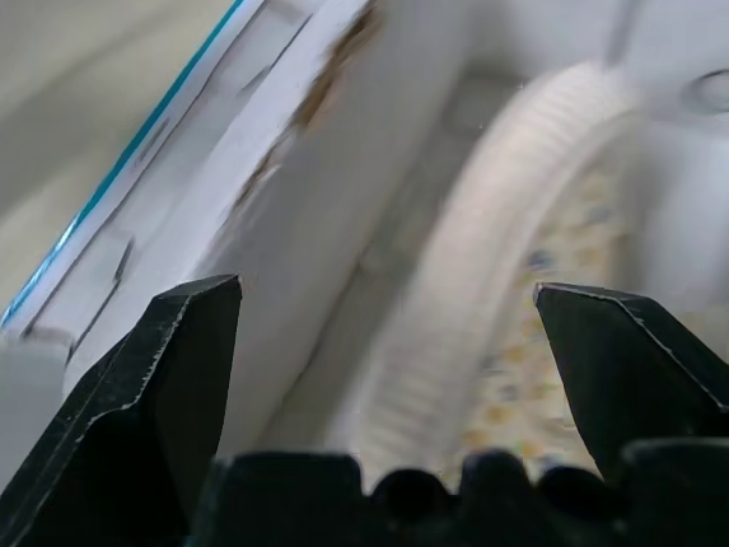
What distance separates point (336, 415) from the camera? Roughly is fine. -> 18 cm.
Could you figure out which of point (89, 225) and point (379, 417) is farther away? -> Point (89, 225).
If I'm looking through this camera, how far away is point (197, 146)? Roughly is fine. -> 24 cm.
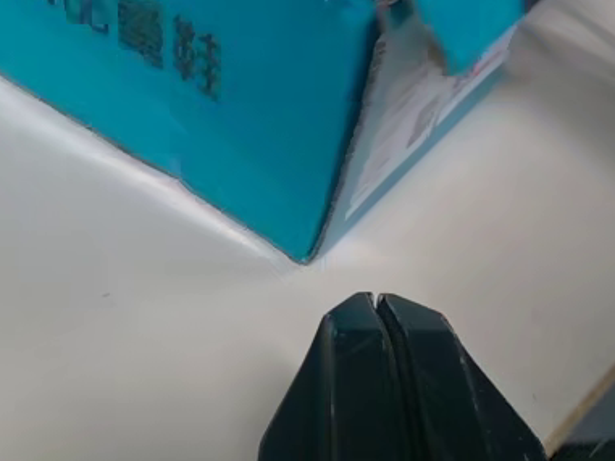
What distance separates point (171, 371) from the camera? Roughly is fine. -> 15 cm.
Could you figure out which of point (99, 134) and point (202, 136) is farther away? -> Point (99, 134).
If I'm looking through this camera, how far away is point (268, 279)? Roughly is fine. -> 17 cm.
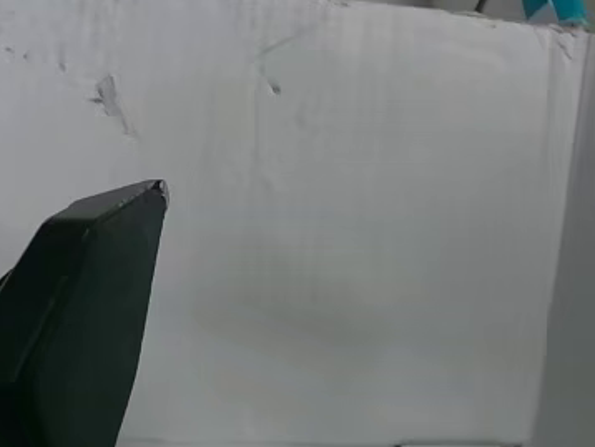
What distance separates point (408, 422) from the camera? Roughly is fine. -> 19 cm.
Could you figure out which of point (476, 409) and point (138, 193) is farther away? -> Point (476, 409).
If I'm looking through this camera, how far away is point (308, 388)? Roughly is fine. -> 18 cm.
